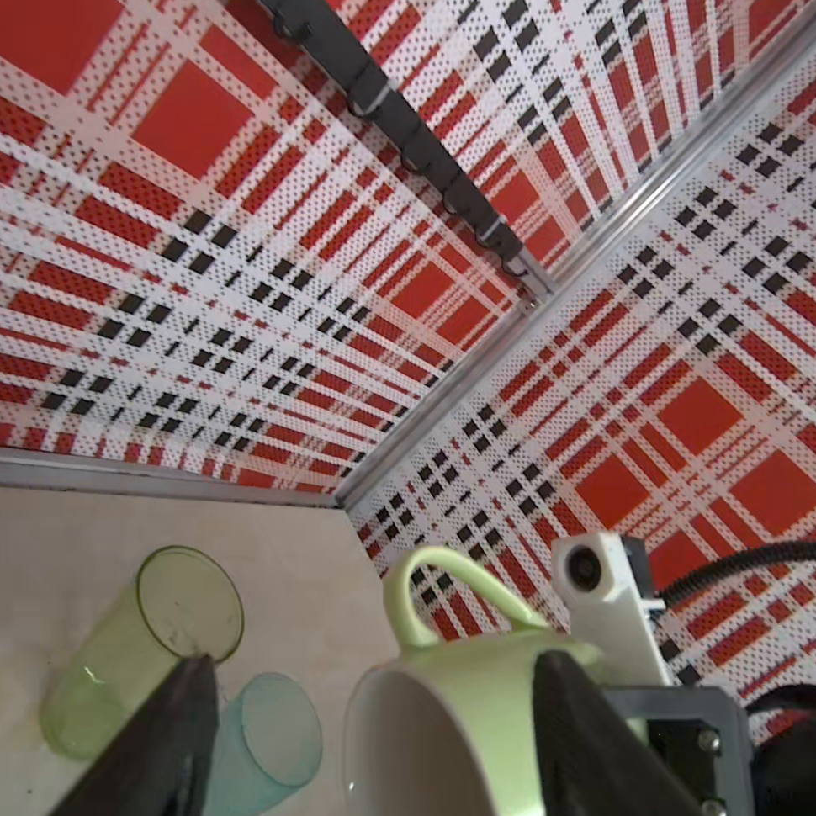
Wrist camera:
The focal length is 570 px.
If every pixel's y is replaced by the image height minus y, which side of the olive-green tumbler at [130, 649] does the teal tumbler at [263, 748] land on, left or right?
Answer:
right
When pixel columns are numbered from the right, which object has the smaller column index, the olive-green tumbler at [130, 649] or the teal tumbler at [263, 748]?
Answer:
the teal tumbler
